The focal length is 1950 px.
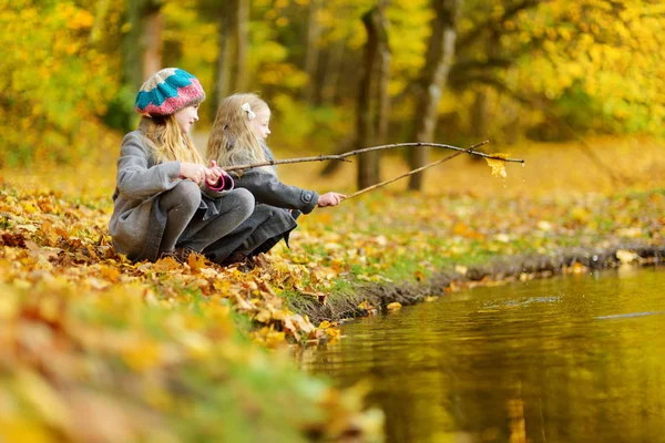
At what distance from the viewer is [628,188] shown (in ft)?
130

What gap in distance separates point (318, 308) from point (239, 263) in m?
0.72

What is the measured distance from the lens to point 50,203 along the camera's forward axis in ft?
58.9

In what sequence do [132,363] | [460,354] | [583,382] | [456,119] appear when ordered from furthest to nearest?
[456,119]
[460,354]
[583,382]
[132,363]

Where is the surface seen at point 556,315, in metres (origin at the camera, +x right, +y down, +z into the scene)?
(1.51, 0.63, 13.06)

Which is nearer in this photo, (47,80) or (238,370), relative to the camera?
(238,370)

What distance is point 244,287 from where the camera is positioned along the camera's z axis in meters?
12.1

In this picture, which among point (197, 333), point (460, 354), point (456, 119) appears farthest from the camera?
point (456, 119)

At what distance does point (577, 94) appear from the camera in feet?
165

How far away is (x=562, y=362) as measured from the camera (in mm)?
9516

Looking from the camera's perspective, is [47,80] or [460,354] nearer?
[460,354]

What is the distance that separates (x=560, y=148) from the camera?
61.5 meters

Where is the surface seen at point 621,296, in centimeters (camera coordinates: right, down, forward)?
(219, 57, 1477)

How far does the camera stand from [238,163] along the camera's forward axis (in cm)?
1369

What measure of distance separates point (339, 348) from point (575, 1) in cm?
2418

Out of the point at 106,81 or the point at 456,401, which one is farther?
the point at 106,81

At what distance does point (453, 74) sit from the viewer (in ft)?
134

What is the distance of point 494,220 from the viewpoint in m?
26.5

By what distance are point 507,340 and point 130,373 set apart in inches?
213

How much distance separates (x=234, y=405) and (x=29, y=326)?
0.68 metres

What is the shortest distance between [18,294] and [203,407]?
1295 mm

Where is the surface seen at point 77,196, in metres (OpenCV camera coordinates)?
(-2.88, -0.28, 21.92)

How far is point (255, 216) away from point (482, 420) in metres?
6.48
